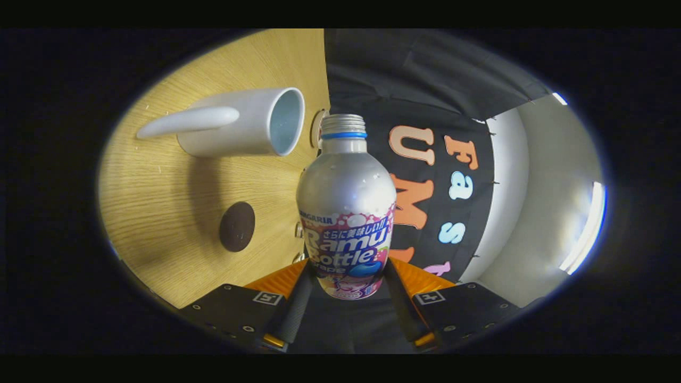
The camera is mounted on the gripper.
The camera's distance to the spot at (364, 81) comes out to fifty-eight centimetres.
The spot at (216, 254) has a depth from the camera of seventeen centimetres.
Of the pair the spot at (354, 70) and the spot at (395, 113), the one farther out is the spot at (395, 113).
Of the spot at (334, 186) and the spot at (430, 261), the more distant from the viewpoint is the spot at (430, 261).
